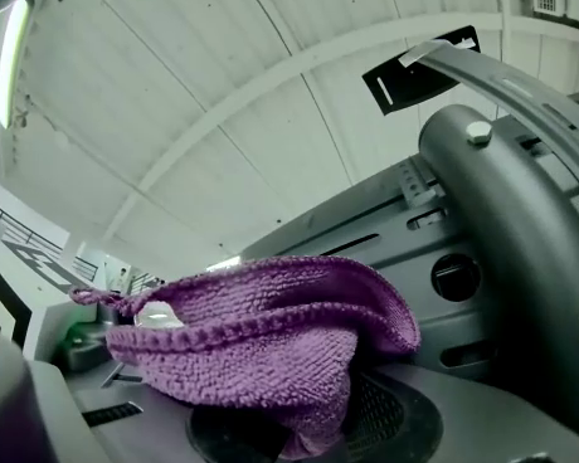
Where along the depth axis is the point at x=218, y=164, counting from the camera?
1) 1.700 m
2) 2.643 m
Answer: 1
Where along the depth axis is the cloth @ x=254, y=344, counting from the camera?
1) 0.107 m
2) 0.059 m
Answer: 2
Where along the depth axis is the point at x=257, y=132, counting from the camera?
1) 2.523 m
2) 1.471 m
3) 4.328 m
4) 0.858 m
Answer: 2
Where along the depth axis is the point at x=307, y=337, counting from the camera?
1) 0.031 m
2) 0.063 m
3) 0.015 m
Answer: 2
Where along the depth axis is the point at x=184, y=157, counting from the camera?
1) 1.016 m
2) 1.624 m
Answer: 2
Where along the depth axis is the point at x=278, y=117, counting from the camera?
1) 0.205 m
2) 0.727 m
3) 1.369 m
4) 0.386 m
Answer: 3
